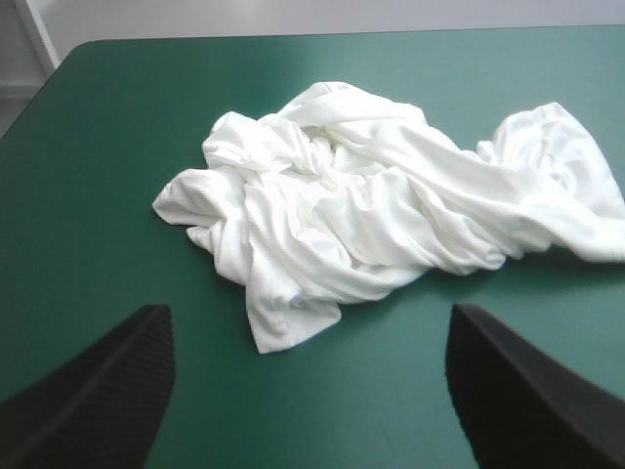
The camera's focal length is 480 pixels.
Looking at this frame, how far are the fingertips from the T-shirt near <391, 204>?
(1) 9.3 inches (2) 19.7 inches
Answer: (1)
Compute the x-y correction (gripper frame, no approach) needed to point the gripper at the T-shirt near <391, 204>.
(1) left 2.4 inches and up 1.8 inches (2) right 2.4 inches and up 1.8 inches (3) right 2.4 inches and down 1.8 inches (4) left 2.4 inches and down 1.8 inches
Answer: (3)
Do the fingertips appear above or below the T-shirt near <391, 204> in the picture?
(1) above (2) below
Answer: (2)
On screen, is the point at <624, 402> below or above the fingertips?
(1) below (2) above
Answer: (1)
